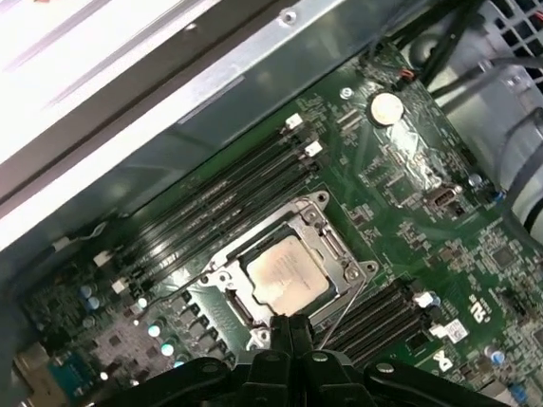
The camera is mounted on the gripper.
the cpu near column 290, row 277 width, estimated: 1.7 inches
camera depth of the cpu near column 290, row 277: 9.4 inches
